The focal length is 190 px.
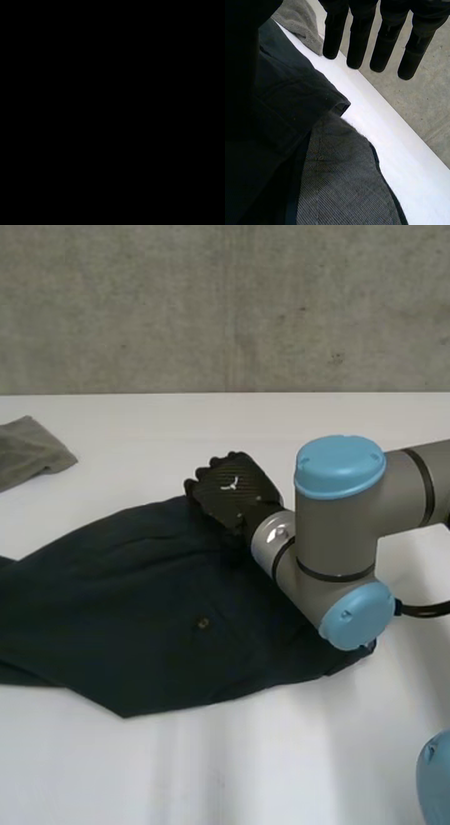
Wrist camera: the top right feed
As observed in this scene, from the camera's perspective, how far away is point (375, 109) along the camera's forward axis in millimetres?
418

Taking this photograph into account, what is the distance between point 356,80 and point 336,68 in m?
0.072

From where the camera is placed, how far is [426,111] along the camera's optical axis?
0.515 metres

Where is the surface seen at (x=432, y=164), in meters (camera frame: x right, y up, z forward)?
(0.201, -0.110, 0.398)

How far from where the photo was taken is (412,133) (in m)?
0.486

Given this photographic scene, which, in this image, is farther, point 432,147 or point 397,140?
point 432,147

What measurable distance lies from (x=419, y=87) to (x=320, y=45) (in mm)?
301

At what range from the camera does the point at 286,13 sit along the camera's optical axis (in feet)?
1.488

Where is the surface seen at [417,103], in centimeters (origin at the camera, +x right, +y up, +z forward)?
(22.7, 2.6, 53.2)

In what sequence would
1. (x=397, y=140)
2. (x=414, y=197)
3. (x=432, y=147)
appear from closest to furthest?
1. (x=414, y=197)
2. (x=397, y=140)
3. (x=432, y=147)

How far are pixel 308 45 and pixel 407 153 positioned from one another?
0.315 m

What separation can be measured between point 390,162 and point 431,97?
32.7 centimetres

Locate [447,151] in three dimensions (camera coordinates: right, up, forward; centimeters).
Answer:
(27.8, -9.9, 47.5)

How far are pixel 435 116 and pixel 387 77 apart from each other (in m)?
0.186

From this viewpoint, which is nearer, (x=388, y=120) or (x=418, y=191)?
(x=418, y=191)

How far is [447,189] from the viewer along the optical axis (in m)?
0.341

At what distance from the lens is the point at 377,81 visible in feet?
2.038

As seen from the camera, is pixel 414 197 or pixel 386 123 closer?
pixel 414 197

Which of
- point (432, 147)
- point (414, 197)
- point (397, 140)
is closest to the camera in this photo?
point (414, 197)

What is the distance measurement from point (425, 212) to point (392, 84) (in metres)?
0.420

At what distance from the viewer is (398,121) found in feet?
1.592

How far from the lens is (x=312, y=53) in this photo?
1.370ft

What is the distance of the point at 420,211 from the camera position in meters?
0.221
